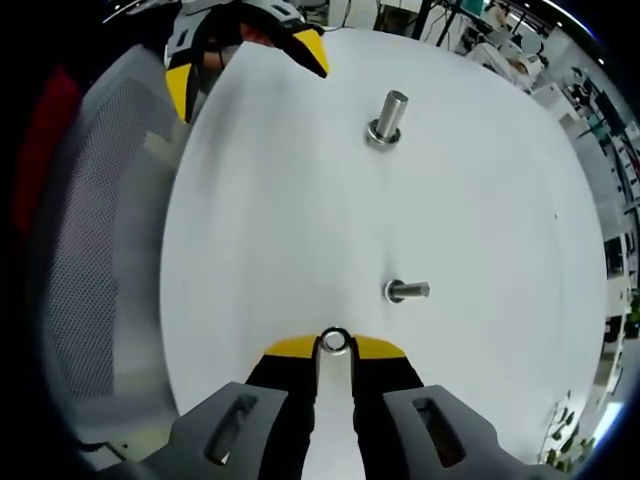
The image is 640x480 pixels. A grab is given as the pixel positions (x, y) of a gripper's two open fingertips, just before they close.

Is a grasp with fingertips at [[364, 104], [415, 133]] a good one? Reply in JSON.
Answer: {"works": true}

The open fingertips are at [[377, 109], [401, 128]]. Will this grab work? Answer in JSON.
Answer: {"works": true}

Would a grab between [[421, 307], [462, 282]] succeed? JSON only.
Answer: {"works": false, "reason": "finger_hits_object"}

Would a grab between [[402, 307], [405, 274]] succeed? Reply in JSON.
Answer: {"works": true}

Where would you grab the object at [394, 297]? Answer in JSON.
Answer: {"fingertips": [[381, 268], [428, 311]]}

